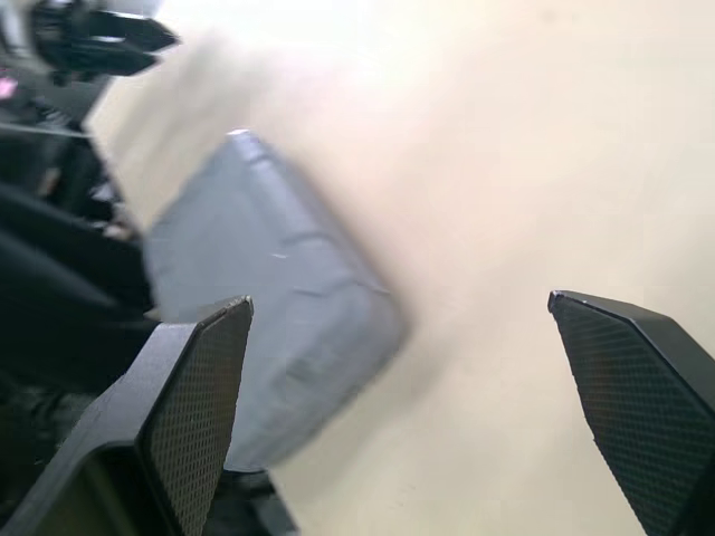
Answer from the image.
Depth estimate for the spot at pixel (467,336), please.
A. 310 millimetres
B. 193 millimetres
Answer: B. 193 millimetres
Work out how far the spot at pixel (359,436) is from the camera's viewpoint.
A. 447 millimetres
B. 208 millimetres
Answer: B. 208 millimetres
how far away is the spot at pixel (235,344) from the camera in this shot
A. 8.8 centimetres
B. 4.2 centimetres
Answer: A. 8.8 centimetres
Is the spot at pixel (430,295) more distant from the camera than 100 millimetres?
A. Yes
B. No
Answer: A. Yes
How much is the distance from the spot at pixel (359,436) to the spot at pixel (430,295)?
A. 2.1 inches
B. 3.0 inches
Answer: B. 3.0 inches
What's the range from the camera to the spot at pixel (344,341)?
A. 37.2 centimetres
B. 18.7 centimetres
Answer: B. 18.7 centimetres
